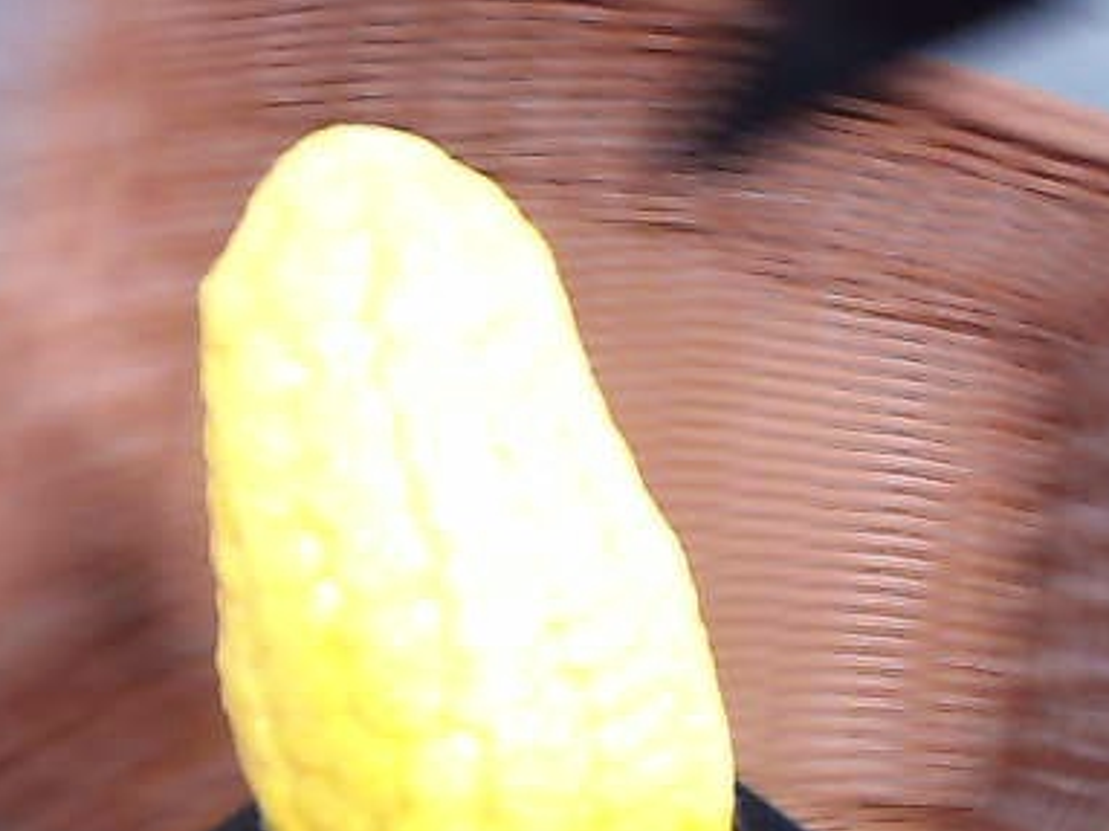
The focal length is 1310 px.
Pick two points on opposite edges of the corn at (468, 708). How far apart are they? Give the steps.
Actual size ≈ 5.1 cm
Edge pixels: (241, 762), (709, 652)
Size in the image = sqrt((709 - 241)^2 + (762 - 652)^2) = 481 px
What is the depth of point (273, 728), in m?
0.131
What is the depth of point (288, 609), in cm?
12.5
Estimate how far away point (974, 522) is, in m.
0.366
